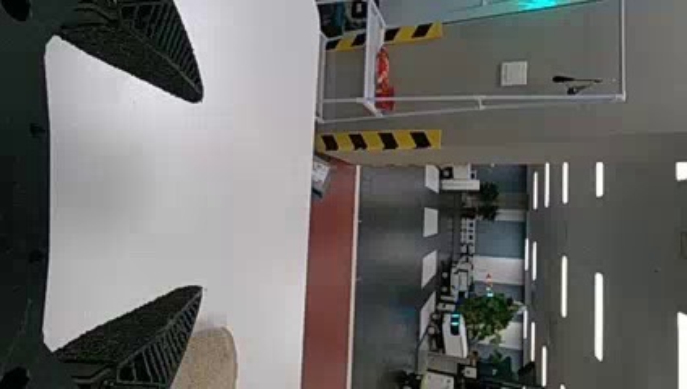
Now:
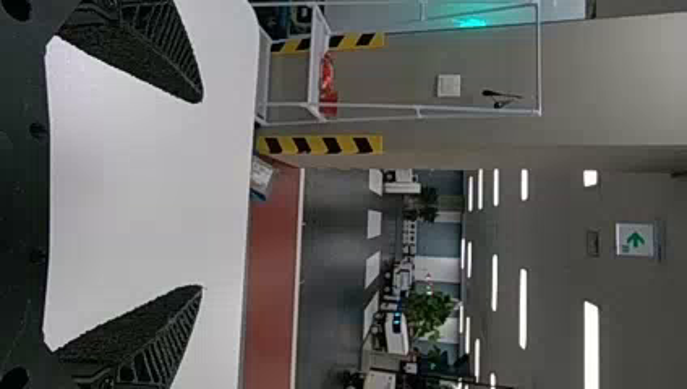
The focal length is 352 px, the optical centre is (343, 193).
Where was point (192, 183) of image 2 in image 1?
[257, 176]
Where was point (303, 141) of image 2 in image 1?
[359, 138]
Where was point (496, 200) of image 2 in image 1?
[565, 197]
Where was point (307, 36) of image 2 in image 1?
[362, 31]
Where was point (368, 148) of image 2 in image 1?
[426, 143]
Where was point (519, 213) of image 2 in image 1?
[592, 211]
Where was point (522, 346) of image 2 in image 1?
[598, 357]
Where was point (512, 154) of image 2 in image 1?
[588, 146]
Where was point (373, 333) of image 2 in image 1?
[430, 333]
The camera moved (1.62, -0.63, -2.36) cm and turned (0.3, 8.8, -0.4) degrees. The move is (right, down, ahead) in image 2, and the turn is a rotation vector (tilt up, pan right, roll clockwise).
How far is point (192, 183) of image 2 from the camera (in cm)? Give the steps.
Match in image 1: (257, 176)
Lens distortion: small
With the camera's turn undone = (257, 176) rotated by (-0.3, -8.8, 0.4) degrees = (197, 176)
Disparity in y = 176 - 183 = -7 px, too small to triangulate
Estimated depth ~ 36.9 cm
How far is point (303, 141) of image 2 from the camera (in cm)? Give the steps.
Match in image 1: (359, 138)
Lens distortion: small
With the camera's turn undone = (359, 138) rotated by (-0.3, -8.8, 0.4) degrees = (305, 140)
Disparity in x = 305 - 303 = 2 px, too small to triangulate
Estimated depth ~ 215.0 cm
